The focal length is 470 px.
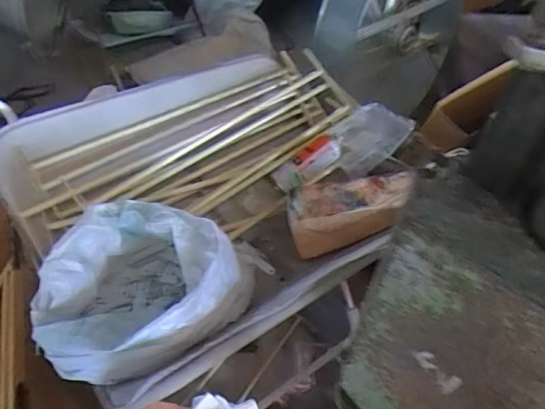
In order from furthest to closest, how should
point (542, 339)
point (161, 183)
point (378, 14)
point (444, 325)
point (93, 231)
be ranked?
point (378, 14), point (161, 183), point (93, 231), point (444, 325), point (542, 339)

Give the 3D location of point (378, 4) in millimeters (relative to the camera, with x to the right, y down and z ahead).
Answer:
(381, -718, 1690)

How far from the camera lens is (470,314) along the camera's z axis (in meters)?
0.15

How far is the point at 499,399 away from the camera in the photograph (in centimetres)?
15.1

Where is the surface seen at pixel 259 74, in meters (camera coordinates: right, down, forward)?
(-0.033, -0.332, 1.204)

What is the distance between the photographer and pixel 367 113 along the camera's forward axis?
3.614ft

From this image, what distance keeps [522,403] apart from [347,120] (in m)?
1.04

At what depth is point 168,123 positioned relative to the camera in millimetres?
1066

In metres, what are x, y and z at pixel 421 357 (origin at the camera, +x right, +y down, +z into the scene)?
(0.055, 0.056, 0.173)

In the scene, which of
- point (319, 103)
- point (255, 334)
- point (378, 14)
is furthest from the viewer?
point (378, 14)

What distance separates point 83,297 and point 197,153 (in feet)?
1.40

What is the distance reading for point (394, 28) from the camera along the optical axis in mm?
1834

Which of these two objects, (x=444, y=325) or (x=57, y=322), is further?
(x=57, y=322)

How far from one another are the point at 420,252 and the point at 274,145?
1.01 metres

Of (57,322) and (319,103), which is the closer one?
(57,322)

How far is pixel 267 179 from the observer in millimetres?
1049

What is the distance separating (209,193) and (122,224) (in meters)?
0.27

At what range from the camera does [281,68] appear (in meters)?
1.24

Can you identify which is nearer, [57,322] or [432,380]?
[432,380]

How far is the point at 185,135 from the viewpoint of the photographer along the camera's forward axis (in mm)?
1042

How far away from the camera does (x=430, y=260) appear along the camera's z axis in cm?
15.0

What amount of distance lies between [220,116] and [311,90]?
0.25 m

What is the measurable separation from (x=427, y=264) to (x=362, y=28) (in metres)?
1.74
